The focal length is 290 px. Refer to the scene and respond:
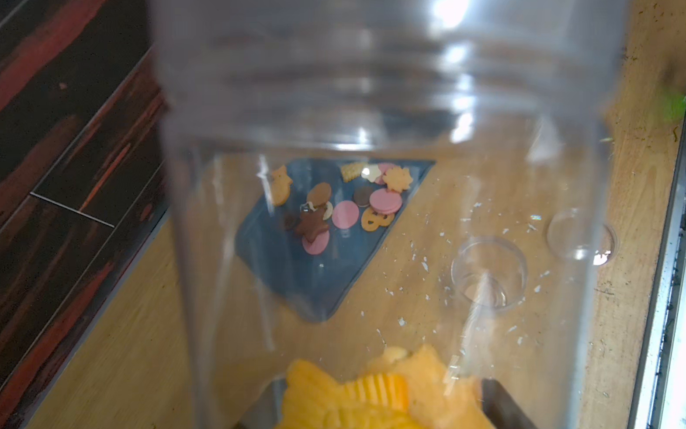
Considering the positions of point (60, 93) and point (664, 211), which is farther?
point (60, 93)

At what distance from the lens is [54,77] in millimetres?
443

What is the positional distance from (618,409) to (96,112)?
2.406 feet

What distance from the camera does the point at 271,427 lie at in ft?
0.210

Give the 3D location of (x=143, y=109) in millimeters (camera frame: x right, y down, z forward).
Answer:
(-317, -156, 531)

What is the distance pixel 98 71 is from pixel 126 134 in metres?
0.082

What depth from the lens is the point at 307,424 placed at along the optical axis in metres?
0.063

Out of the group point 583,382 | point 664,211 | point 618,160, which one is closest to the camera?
point 583,382

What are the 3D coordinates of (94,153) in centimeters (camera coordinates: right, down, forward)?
(-36.1, -8.2, 49.1)

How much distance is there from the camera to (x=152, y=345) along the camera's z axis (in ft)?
1.528

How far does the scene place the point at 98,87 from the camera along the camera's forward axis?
0.480 m

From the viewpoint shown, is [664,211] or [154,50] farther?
[154,50]

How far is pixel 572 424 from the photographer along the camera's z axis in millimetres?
252

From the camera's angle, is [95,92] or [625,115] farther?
[95,92]

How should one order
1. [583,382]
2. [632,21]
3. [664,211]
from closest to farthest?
[583,382] < [664,211] < [632,21]

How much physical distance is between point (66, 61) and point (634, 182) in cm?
74.1

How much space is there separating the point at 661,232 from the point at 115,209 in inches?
30.03

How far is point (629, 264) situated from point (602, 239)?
0.035 meters

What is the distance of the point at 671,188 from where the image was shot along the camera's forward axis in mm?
301

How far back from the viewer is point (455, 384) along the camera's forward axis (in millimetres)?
69

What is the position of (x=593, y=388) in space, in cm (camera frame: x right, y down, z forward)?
(25.2, 16.4, 25.7)

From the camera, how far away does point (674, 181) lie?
0.301 meters

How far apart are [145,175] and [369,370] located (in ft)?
1.964
